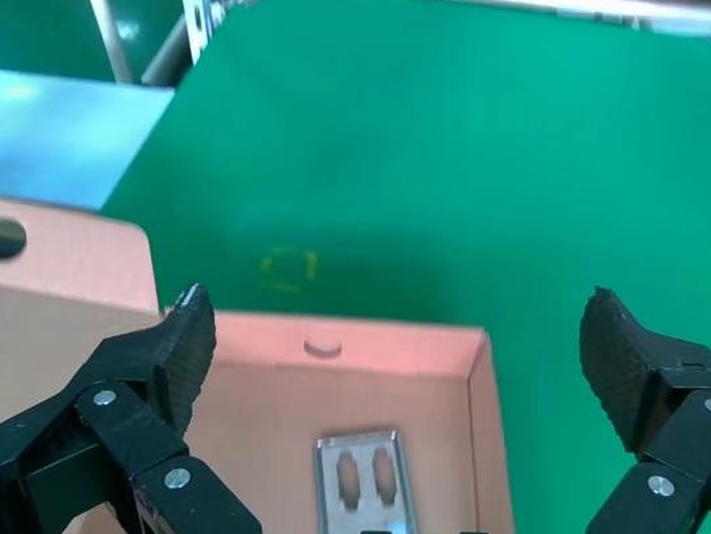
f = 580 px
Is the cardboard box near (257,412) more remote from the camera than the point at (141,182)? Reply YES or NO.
NO
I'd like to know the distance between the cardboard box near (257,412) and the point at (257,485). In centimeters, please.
~4.0 centimeters
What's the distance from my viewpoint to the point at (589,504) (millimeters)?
About 296 millimeters from the camera.
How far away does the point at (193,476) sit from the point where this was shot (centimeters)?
The depth is 8.6 centimeters.
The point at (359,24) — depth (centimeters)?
Somewhere near 60.2 centimeters.
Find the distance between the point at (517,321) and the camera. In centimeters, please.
That's 36.9 centimeters.
